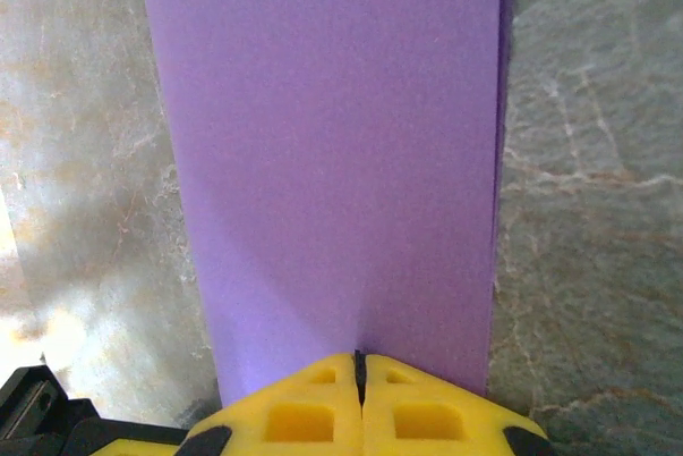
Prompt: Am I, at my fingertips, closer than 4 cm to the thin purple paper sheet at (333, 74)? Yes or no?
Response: No.

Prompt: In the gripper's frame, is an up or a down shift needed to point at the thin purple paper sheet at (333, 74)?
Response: Up.

